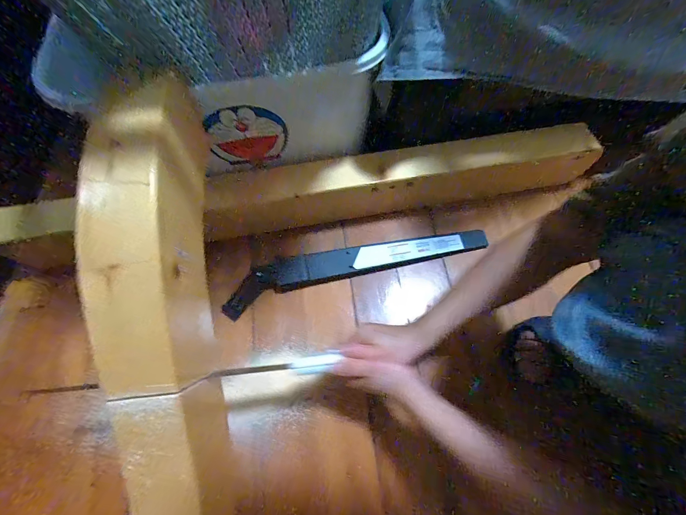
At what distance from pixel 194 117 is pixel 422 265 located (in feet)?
1.436

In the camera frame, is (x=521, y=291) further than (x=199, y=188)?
No

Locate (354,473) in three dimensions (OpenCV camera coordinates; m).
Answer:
(0.017, 0.310, 0.429)

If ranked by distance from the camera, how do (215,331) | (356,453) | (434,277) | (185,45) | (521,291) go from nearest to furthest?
(185,45) < (521,291) < (356,453) < (215,331) < (434,277)

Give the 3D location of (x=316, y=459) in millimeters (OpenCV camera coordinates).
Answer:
(-39, 299, 441)

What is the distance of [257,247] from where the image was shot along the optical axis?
0.533 meters

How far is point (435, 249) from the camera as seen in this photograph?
56.5 centimetres

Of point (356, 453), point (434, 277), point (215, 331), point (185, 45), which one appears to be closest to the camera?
point (185, 45)

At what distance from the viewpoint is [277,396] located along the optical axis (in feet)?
1.564

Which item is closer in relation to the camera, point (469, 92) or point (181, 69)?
point (181, 69)

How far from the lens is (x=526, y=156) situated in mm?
540

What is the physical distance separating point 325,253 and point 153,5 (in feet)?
1.272

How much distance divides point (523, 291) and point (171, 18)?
19.78 inches

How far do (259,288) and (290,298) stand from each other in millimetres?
58

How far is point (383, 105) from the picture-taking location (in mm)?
463

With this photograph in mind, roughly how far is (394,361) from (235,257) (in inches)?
12.69

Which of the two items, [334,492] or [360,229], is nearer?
[334,492]

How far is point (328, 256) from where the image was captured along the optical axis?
1.822 ft

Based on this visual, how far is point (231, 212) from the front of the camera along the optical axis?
0.510m

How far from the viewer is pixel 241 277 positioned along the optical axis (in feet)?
1.730

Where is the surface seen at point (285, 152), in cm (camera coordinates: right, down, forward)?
(-9.6, -17.6, 49.8)

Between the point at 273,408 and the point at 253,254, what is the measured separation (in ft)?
0.838

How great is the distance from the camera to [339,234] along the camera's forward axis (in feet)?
1.984
